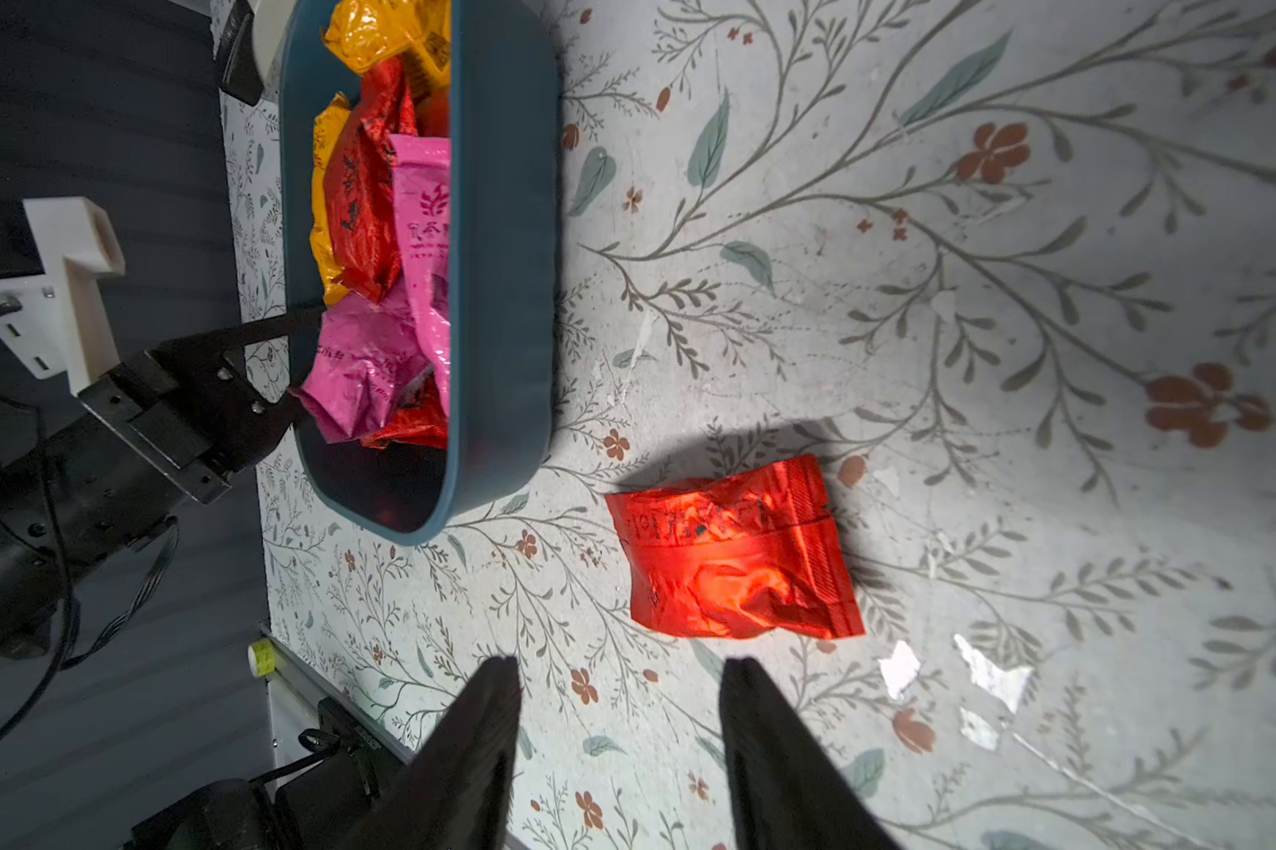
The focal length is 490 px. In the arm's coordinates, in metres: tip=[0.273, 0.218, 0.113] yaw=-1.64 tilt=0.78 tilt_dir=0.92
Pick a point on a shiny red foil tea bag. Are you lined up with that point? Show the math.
Shiny red foil tea bag: pixel (730, 546)
Where the gripper would land if lowered vertically: (794, 554)
Offset right in the picture ≈ -0.019 m
Offset up in the picture ≈ 0.001 m
Picture right, in the arm's axes = (cos(yaw), sin(yaw)) = (cos(-1.64), sin(-1.64)) = (-0.069, -0.998)
Picture up, in the arm's axes = (-sin(yaw), cos(yaw)) = (0.998, -0.069)
Move = offset right × picture right + offset up × picture up = -0.019 × (-0.069, -0.998) + 0.001 × (0.998, -0.069) = (0.002, 0.019) m
Goal = tip + move = (0.273, 0.218) + (0.002, 0.019) = (0.275, 0.237) m
Length of the move = √(0.002² + 0.019²) = 0.019 m
Lined up (within 0.02 m)? 0.019 < 0.02, so yes
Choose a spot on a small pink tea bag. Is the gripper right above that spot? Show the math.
Small pink tea bag: pixel (369, 372)
Where the gripper would land if lowered vertically: (794, 554)
Offset right in the picture ≈ -0.188 m
Offset up in the picture ≈ 0.053 m
Picture right, in the arm's axes = (cos(yaw), sin(yaw)) = (cos(-1.64), sin(-1.64)) = (-0.069, -0.998)
Picture up, in the arm's axes = (-sin(yaw), cos(yaw)) = (0.998, -0.069)
Move = offset right × picture right + offset up × picture up = -0.188 × (-0.069, -0.998) + 0.053 × (0.998, -0.069) = (0.066, 0.184) m
Goal = tip + move = (0.273, 0.218) + (0.066, 0.184) = (0.339, 0.402) m
Length of the move = √(0.066² + 0.184²) = 0.195 m
Lined up (within 0.02 m)? 0.195 ≥ 0.02, so no
